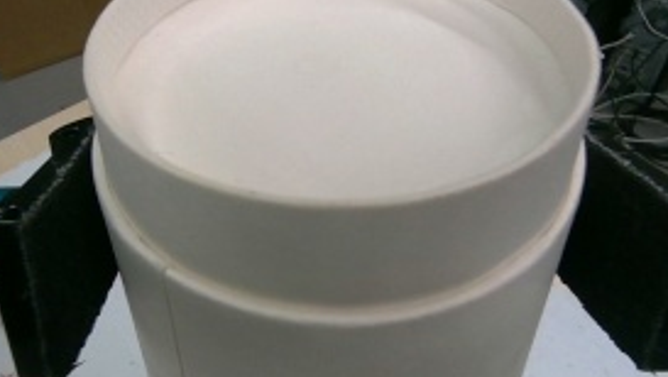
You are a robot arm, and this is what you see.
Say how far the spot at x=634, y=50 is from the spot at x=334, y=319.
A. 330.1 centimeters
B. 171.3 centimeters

B. 171.3 centimeters

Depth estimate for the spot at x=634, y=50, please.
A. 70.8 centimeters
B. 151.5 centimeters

B. 151.5 centimeters

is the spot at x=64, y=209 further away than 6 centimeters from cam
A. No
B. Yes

B. Yes

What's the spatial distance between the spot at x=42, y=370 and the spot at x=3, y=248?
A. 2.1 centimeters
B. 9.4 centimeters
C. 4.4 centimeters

A. 2.1 centimeters

